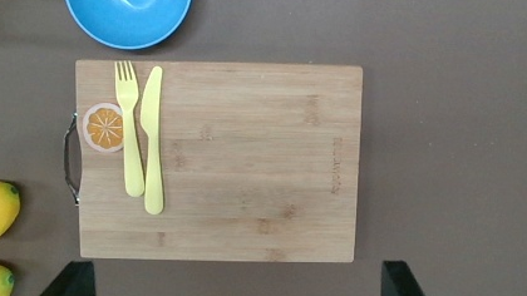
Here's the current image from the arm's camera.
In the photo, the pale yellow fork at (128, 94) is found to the left of the gripper.
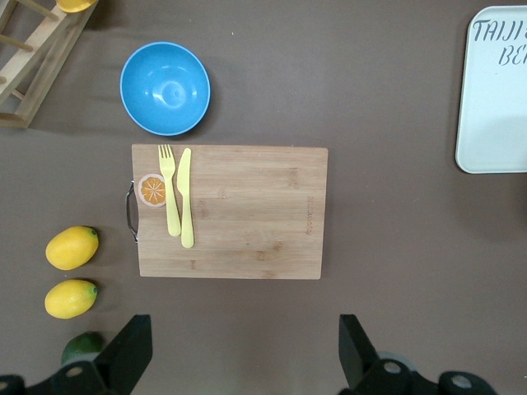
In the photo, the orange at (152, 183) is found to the left of the gripper.
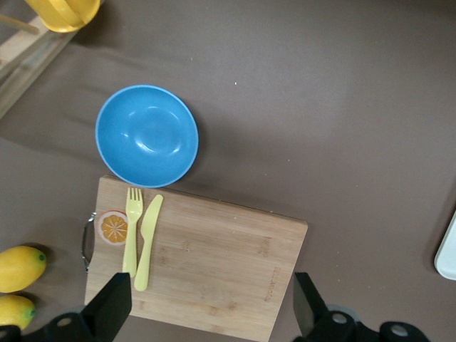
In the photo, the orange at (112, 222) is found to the left of the gripper.
